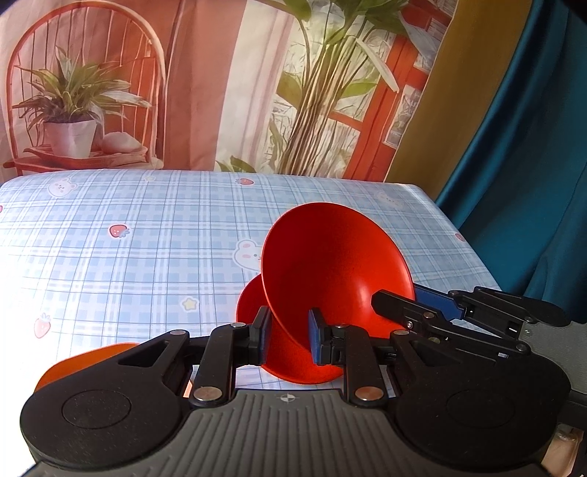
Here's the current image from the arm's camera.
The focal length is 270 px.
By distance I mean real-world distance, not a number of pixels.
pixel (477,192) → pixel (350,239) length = 60 cm
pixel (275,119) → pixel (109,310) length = 42 cm
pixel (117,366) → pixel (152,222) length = 30 cm
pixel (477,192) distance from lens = 60 cm
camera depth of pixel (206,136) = 48 cm
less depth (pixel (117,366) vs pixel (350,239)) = pixel (117,366)
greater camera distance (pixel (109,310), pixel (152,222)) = pixel (152,222)
